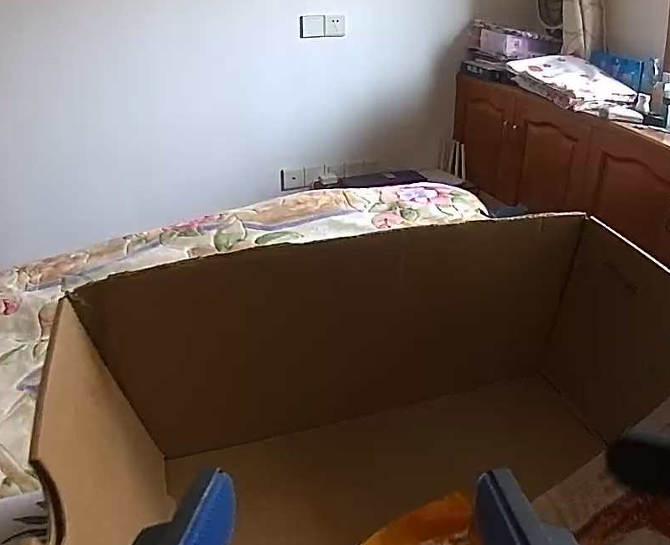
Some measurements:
Depth to point (100, 123), please. (Unit: meters) 1.61 meters
Is point (276, 474) less than 0.7 meters from the camera? yes
Distance of point (150, 93) from camera < 4.1 meters? yes
